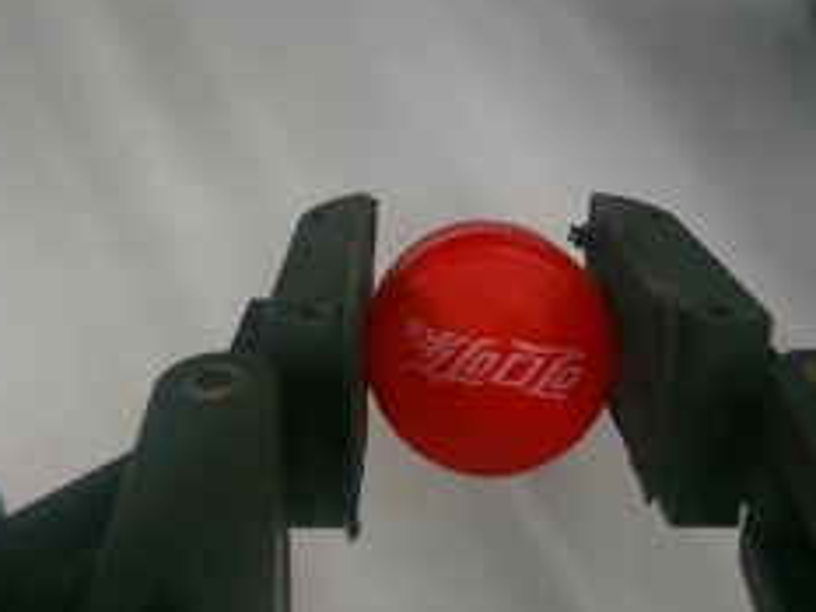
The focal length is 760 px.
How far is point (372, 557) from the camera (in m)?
0.14
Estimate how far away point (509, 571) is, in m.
0.13
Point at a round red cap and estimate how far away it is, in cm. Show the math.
Location: (488, 351)
Opposite edges: (492, 222), (492, 477)
Size in pixels = 477 - 222 = 255 px
Actual size ≈ 3.0 cm
Depth = focal length × actual size / size in pixels = 760 × 3.0 / 255 = 8.9 cm
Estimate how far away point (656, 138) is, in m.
0.15
